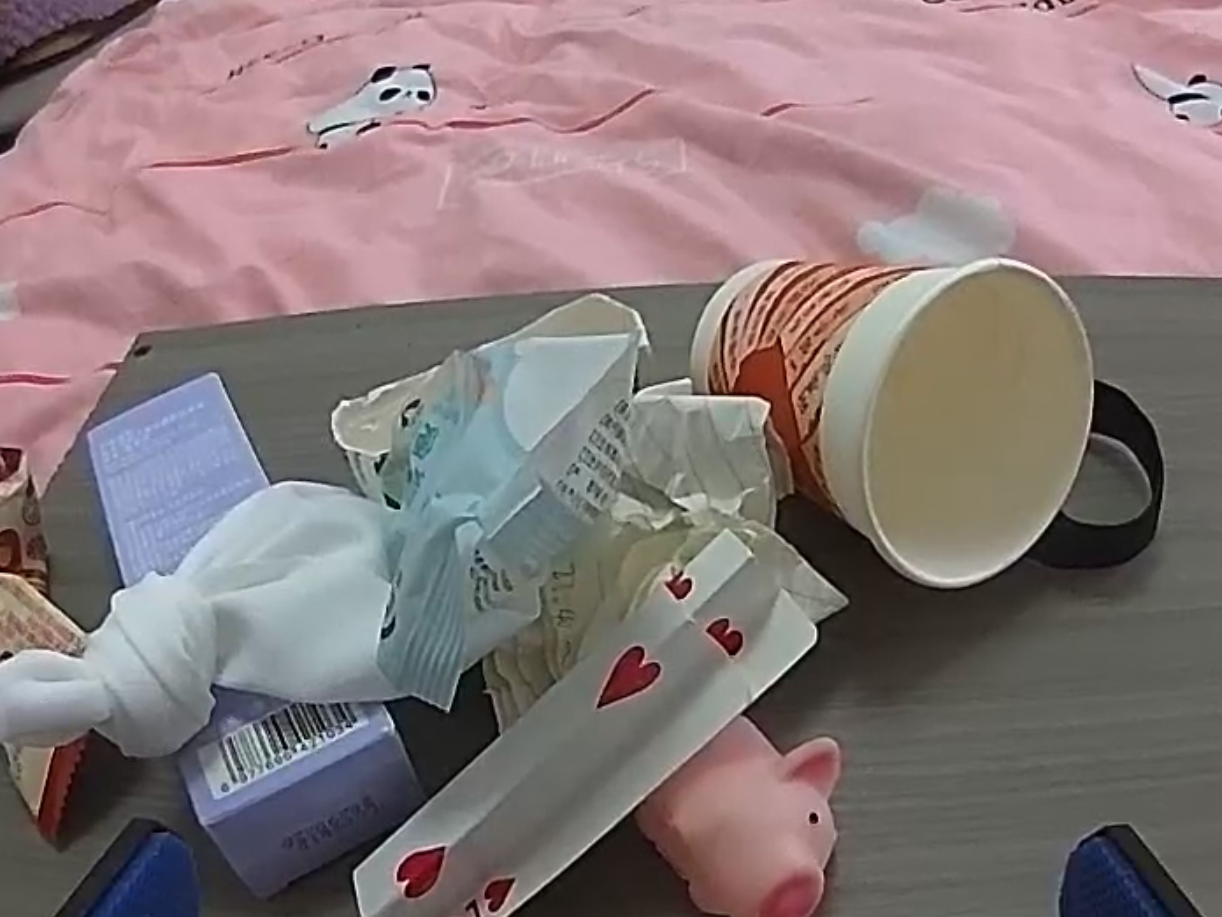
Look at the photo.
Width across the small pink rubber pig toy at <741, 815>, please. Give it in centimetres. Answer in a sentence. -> The small pink rubber pig toy at <741, 815> is approximately 3.7 centimetres in width.
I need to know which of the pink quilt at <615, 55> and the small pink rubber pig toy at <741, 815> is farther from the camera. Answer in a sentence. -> Between the pink quilt at <615, 55> and the small pink rubber pig toy at <741, 815>, the object deeper in the scene is the pink quilt.
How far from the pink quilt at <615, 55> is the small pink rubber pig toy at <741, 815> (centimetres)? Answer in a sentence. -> Between the small pink rubber pig toy at <741, 815> and the pink quilt at <615, 55>, the distance is 64.3 centimetres.
